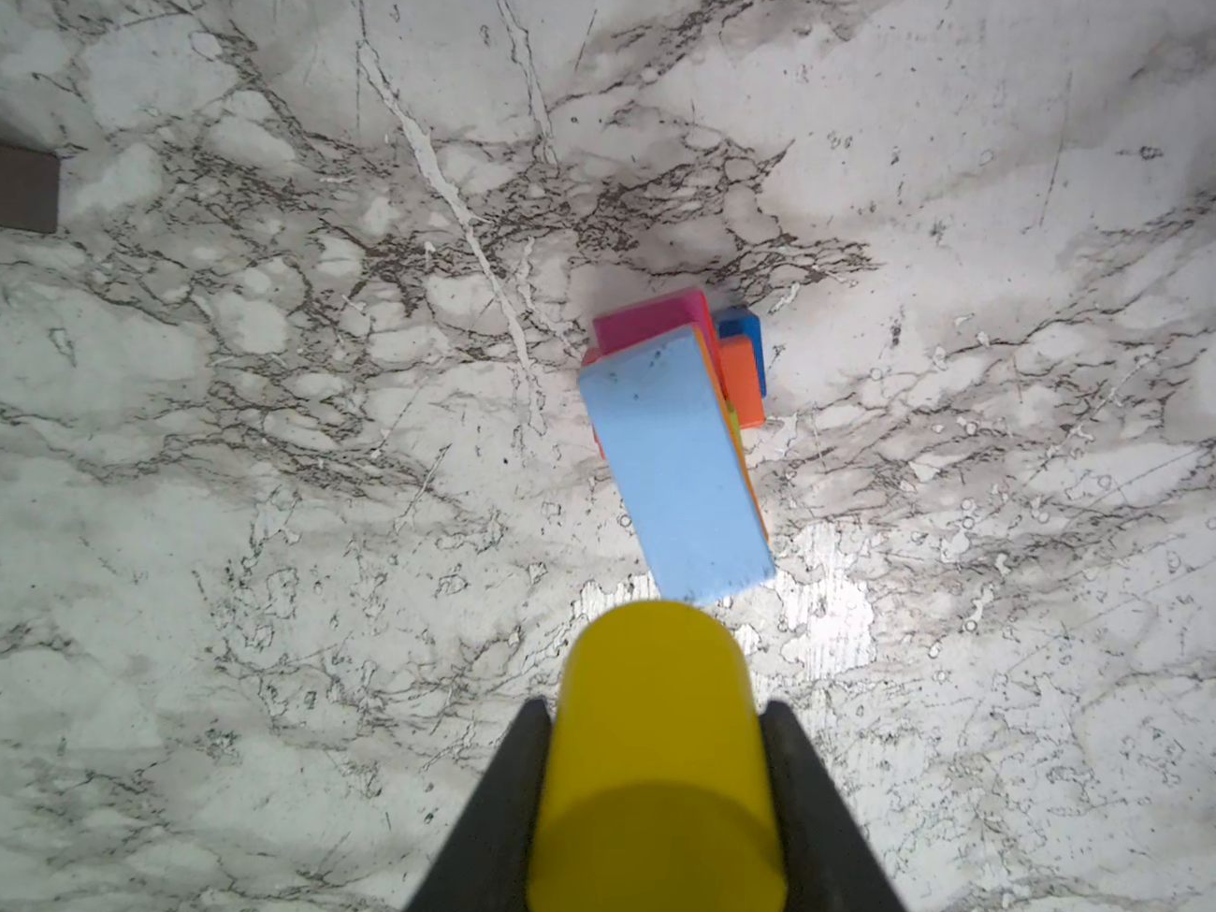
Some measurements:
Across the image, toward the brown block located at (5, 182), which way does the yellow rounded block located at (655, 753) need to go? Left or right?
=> Left
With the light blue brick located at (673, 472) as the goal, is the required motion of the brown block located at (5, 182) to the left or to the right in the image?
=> Right
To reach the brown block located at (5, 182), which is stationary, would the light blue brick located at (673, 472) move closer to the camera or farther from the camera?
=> Farther
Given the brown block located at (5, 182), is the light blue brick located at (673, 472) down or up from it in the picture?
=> Down
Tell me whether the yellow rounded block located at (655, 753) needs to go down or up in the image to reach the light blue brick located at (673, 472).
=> Up
